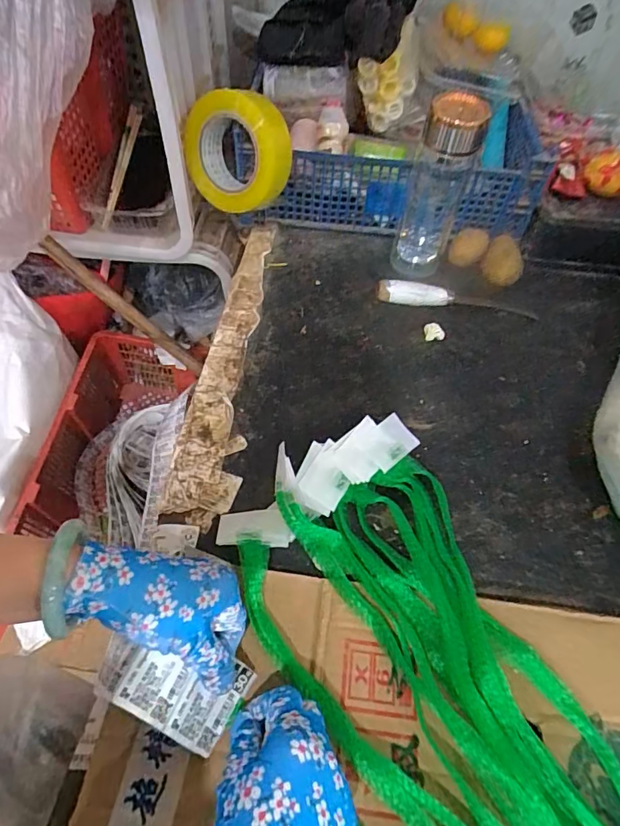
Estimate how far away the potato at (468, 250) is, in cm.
61.2
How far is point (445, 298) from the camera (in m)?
0.563
